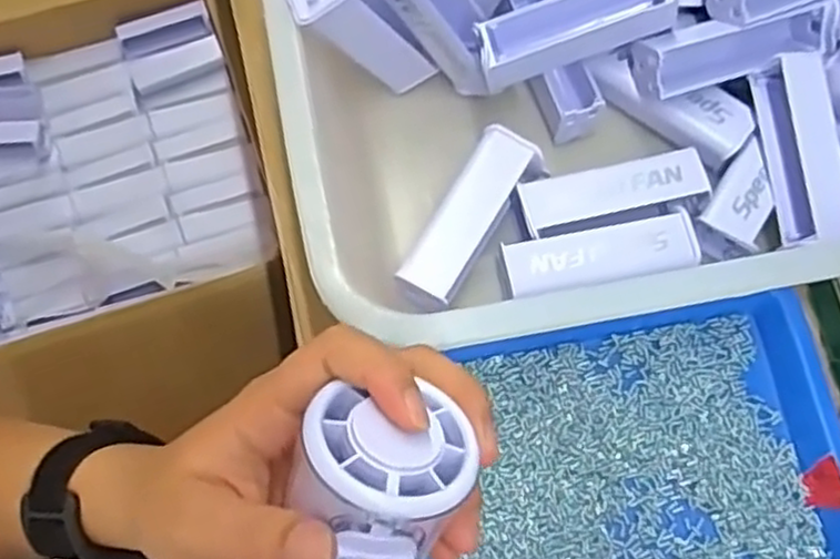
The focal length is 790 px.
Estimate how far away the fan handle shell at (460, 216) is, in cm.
42.7
